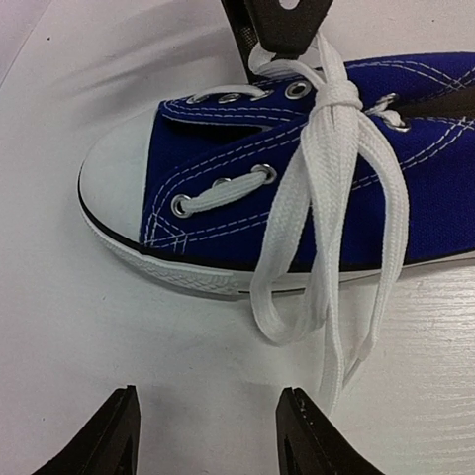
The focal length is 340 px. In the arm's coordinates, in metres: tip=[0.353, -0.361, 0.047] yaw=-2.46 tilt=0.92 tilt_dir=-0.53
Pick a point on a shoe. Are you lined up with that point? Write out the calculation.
Shoe: pixel (202, 188)
Spot straight below the gripper: (256, 391)
Gap right in the image ≈ -0.005 m
Gap up in the image ≈ 0.075 m
Image right, in the arm's axes = (cos(yaw), sin(yaw)) = (cos(-2.46), sin(-2.46)) = (-0.777, -0.630)
Image up, in the arm's axes = (-sin(yaw), cos(yaw)) = (0.630, -0.777)
Move = gap right × image right + gap up × image up = -0.005 × (-0.777, -0.630) + 0.075 × (0.630, -0.777) = (0.051, -0.055) m
Goal = tip + move = (0.353, -0.361) + (0.051, -0.055) = (0.404, -0.416) m
Length of the move = √(0.051² + (-0.055)²) = 0.075 m
Lined up (within 0.02 m)? 0.075 ≥ 0.02, so no
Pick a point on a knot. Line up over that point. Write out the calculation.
Knot: pixel (342, 93)
Spot straight below the gripper: (256, 391)
Gap right in the image ≈ 0.051 m
Gap up in the image ≈ 0.081 m
Image right, in the arm's axes = (cos(yaw), sin(yaw)) = (cos(-2.46), sin(-2.46)) = (-0.777, -0.630)
Image up, in the arm's axes = (-sin(yaw), cos(yaw)) = (0.630, -0.777)
Move = gap right × image right + gap up × image up = 0.051 × (-0.777, -0.630) + 0.081 × (0.630, -0.777) = (0.011, -0.095) m
Goal = tip + move = (0.353, -0.361) + (0.011, -0.095) = (0.364, -0.456) m
Length of the move = √(0.011² + (-0.095)²) = 0.096 m
Lined up before moving (within 0.02 m)? 0.096 ≥ 0.02, so no
